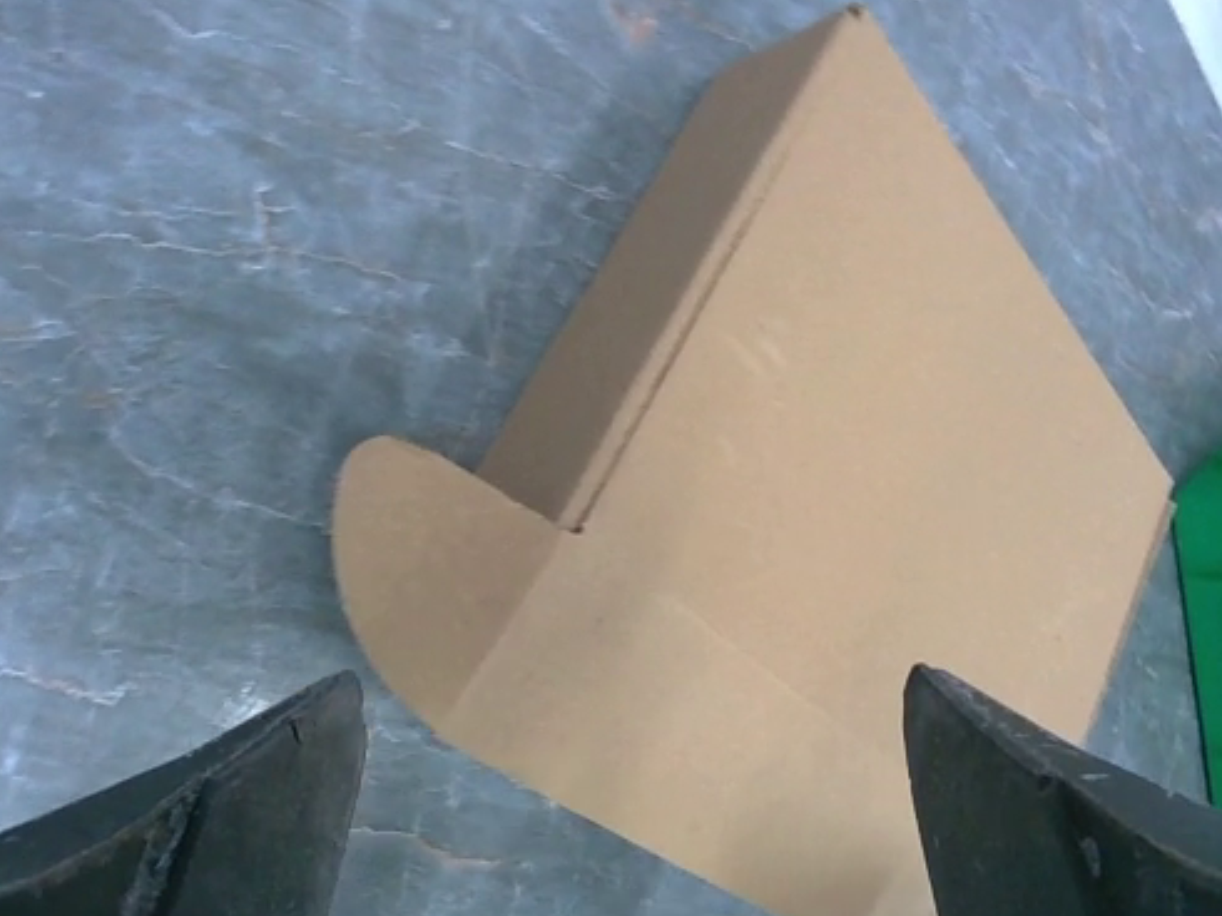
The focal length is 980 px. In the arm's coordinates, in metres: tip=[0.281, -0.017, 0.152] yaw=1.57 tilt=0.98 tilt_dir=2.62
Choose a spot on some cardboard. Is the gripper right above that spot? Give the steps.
Cardboard: pixel (820, 451)
Spot straight below the gripper: (389, 635)
Offset right in the image ≈ 0.125 m
Offset up in the image ≈ 0.044 m
Image right, in the arm's axes = (cos(yaw), sin(yaw)) = (cos(1.57), sin(1.57)) = (0.001, 1.000)
Image up, in the arm's axes = (-sin(yaw), cos(yaw)) = (-1.000, 0.001)
Move = offset right · image right + offset up · image up = 0.125 · (0.001, 1.000) + 0.044 · (-1.000, 0.001) = (-0.044, 0.125) m
New position = tip + move = (0.281, -0.017) + (-0.044, 0.125) = (0.237, 0.108) m
Distance to move = √((-0.044)² + 0.125²) = 0.133 m
Lined up (within 0.02 m)? 0.133 ≥ 0.02, so no
